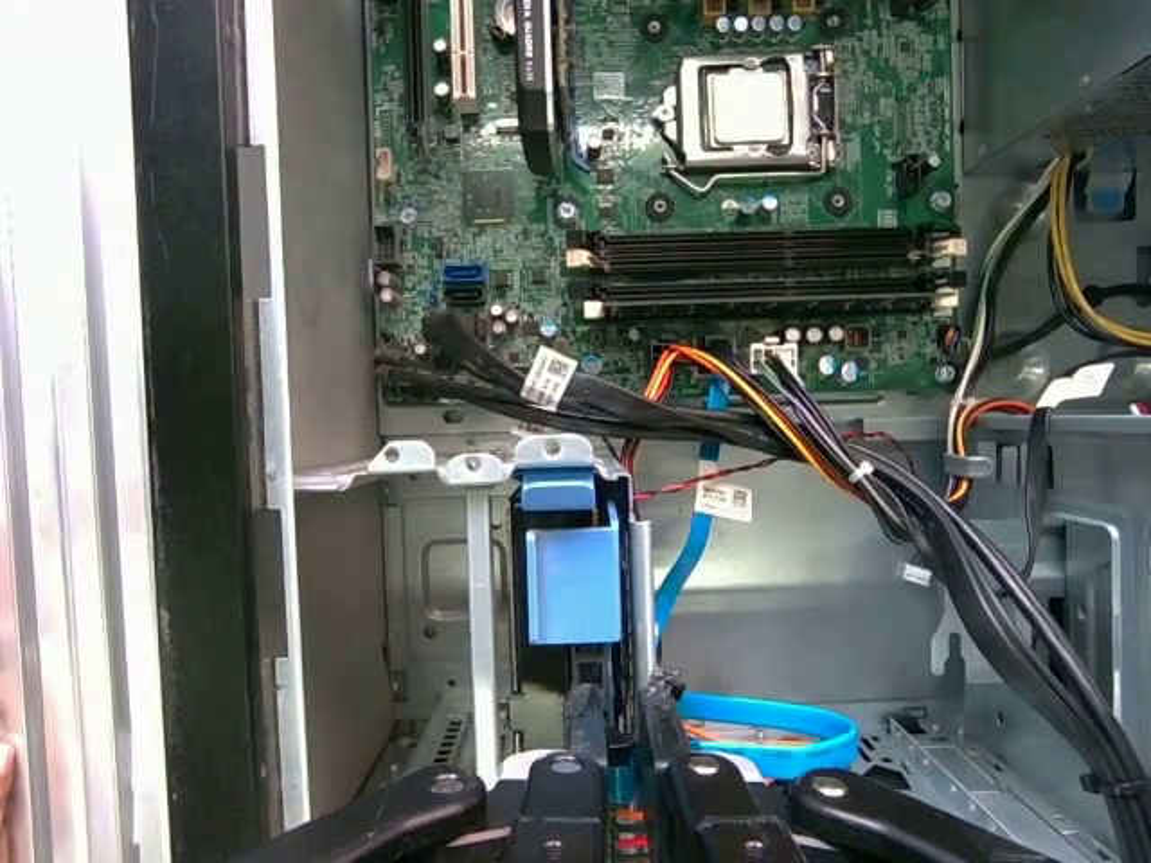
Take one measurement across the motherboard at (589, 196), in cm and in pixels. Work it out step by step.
Real size ≈ 24.1 cm
Opposite edges: (374, 196), (954, 196)
Apparent size = 954 - 374 = 580 px
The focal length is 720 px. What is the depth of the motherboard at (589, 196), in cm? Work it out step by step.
Distance = focal length · real size / apparent size = 720 · 24.1 / 580 = 29.9 cm
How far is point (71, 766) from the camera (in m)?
0.325
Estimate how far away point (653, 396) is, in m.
0.258
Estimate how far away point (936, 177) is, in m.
0.297
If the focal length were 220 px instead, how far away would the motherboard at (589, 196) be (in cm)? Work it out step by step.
Distance = focal length · real size / apparent size = 220 · 24.1 / 580 = 9.1 cm
